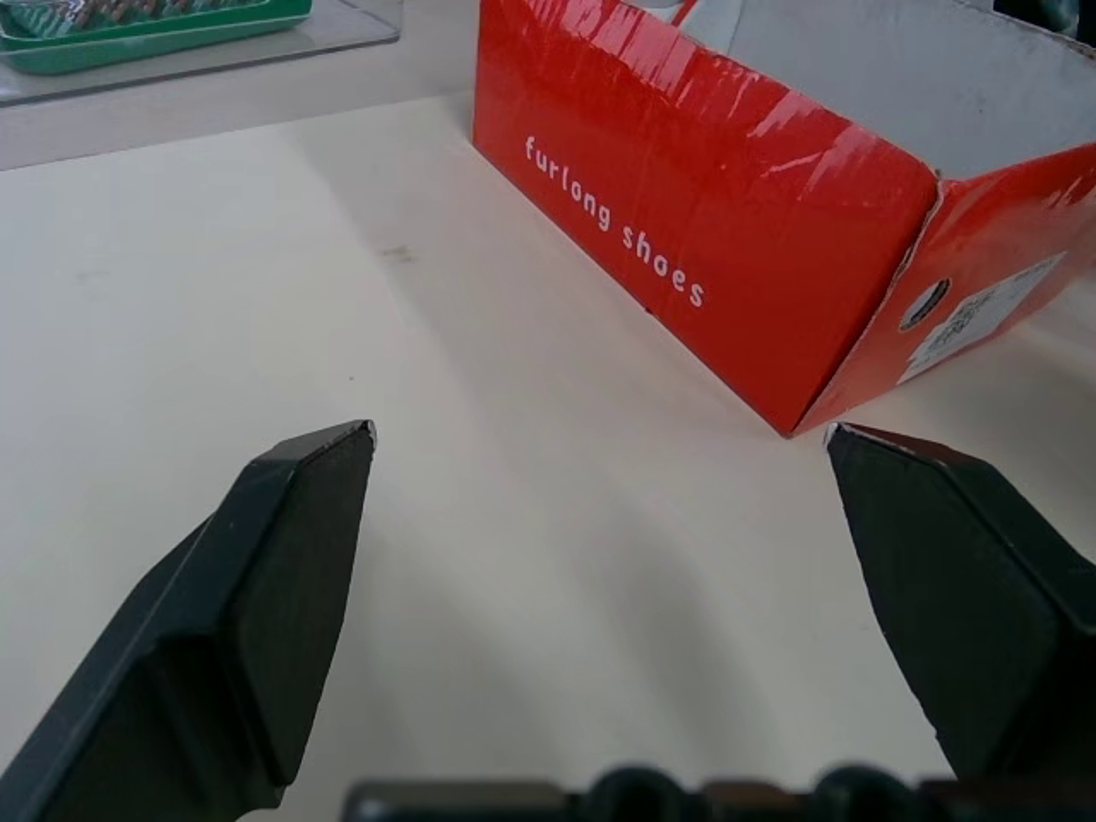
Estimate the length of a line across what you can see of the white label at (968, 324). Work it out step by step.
Real size ≈ 5.2 cm
Edge pixels: (907, 379), (1039, 262)
Apparent size = √((1039 - 907)² + (379 - 262)²) = 176 px
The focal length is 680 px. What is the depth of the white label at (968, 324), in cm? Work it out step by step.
Distance from the camera = focal length × real size / apparent size = 680 × 5.2 / 176 = 20.1 cm
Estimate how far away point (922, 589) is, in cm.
7.8
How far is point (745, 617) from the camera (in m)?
0.143
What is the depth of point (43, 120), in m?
0.254
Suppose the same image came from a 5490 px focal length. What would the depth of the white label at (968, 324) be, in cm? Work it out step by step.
Distance from the camera = focal length × real size / apparent size = 5490 × 5.2 / 176 = 162.2 cm
